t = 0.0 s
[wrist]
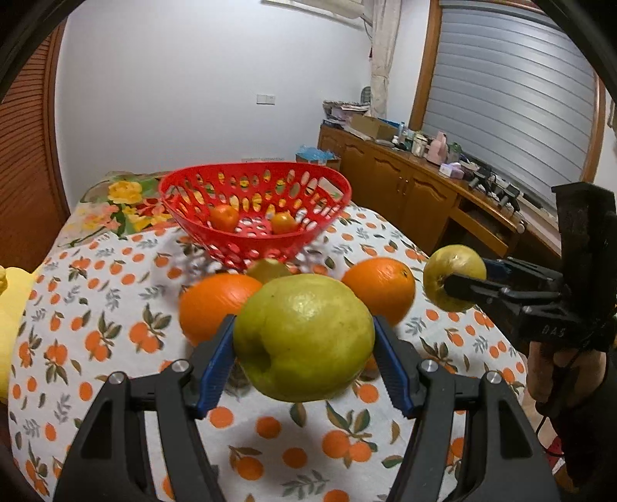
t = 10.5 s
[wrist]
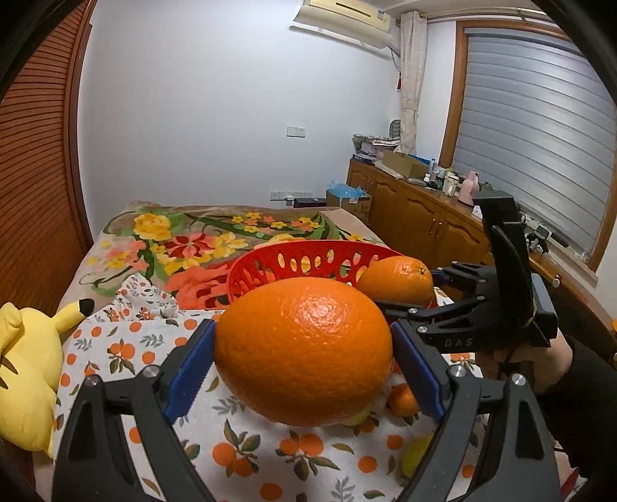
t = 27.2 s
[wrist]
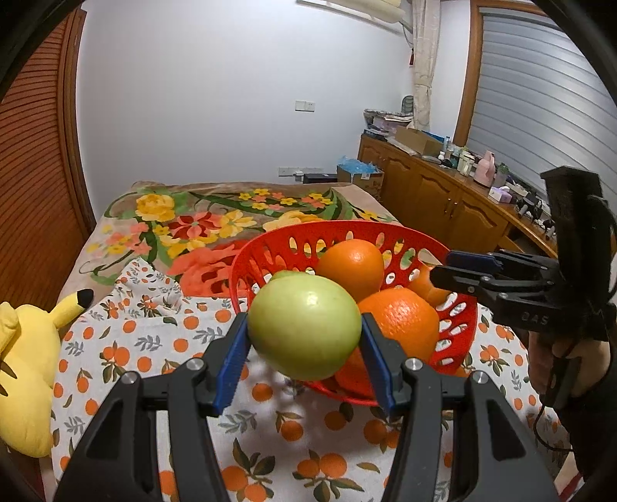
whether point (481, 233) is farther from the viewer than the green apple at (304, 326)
Yes.

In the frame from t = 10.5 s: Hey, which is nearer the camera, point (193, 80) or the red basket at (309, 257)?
That's the red basket at (309, 257).

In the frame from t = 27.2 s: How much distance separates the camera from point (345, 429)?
180 mm from the camera.

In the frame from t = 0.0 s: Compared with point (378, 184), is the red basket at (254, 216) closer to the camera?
Yes.

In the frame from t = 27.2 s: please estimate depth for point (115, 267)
578 mm from the camera.

